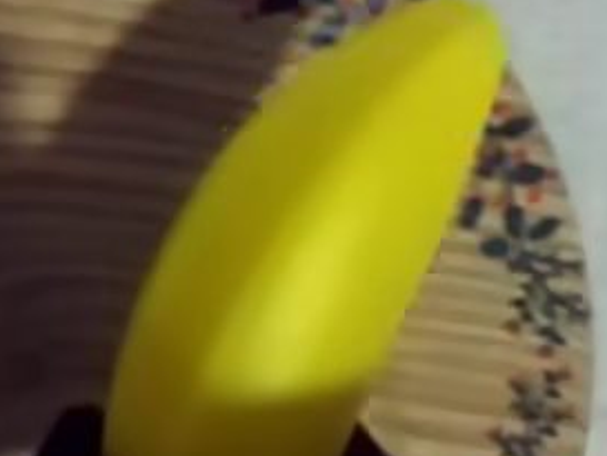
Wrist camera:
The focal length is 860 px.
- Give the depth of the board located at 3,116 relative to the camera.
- 0.162 m
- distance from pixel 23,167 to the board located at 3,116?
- 0.011 m
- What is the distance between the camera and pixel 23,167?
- 0.167 m
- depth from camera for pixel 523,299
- 0.221 m
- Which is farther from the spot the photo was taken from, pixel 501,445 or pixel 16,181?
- pixel 501,445
